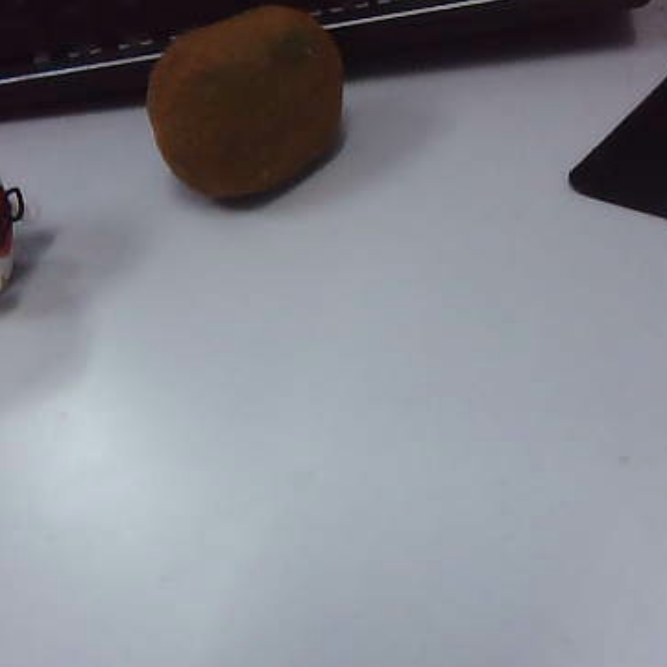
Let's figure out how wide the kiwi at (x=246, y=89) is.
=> Around 6.9 cm
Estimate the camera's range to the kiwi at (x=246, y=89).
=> Around 27.5 cm
